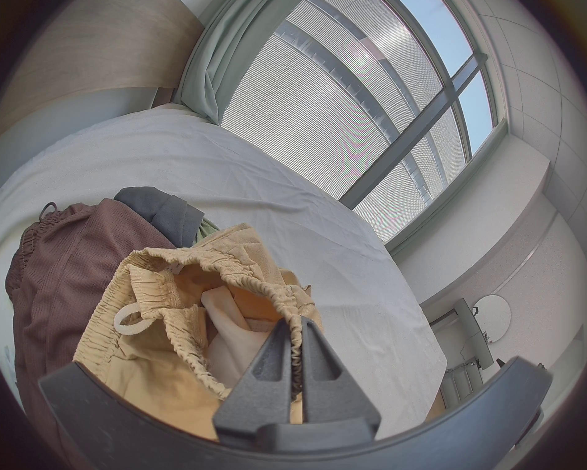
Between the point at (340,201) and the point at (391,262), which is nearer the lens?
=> The point at (391,262).
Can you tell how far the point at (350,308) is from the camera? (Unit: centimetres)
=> 41.0 cm.
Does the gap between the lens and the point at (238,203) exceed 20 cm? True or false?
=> True.
